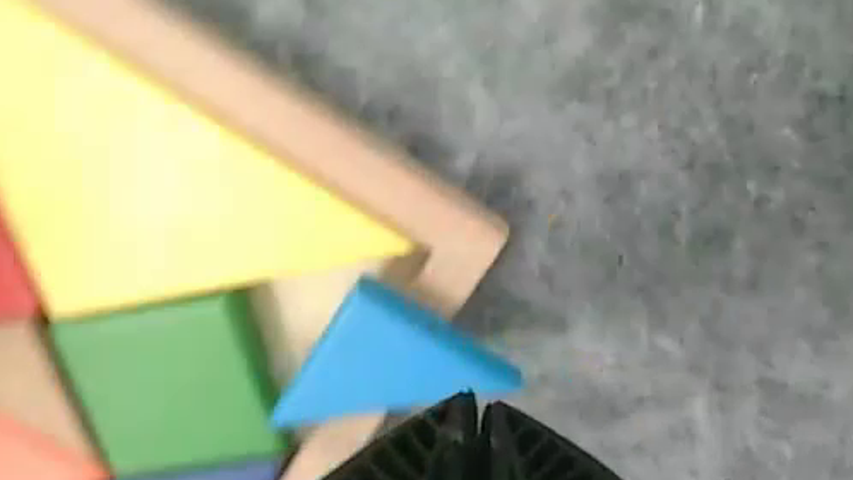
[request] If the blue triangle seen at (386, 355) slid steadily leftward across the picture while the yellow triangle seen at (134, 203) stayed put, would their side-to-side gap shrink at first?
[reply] yes
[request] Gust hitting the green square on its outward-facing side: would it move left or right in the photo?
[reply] right
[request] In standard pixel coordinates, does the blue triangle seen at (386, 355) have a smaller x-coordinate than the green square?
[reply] no
